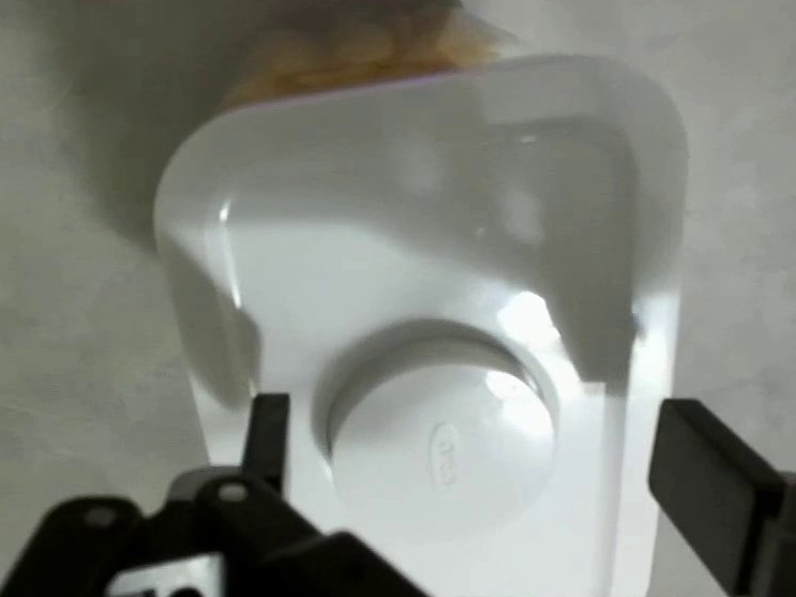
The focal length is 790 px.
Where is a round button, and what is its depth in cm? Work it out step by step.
Location: (440, 417)
Opposite edges: (331, 457), (553, 420)
Apparent size = √((553 - 331)² + (457 - 420)²) = 225 px
Physical size ≈ 5.3 cm
Depth = focal length × physical size / apparent size = 790 × 5.3 / 225 = 18.6 cm
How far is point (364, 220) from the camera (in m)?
0.170
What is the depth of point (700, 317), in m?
0.362
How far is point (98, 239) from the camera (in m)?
0.334
